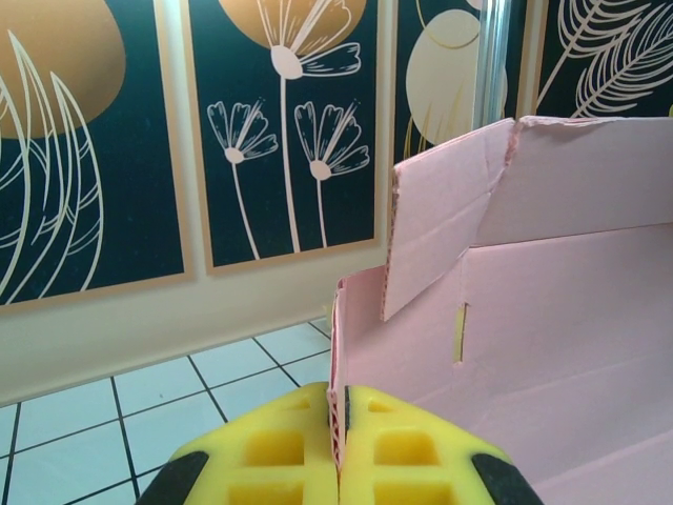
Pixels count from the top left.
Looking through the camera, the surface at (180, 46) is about 538mm away.
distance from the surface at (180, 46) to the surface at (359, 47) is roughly 288mm
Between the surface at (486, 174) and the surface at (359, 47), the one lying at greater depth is the surface at (359, 47).
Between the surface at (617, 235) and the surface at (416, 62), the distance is 702mm.
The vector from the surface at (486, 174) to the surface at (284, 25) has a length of 604mm.
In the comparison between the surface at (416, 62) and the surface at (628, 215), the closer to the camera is the surface at (628, 215).
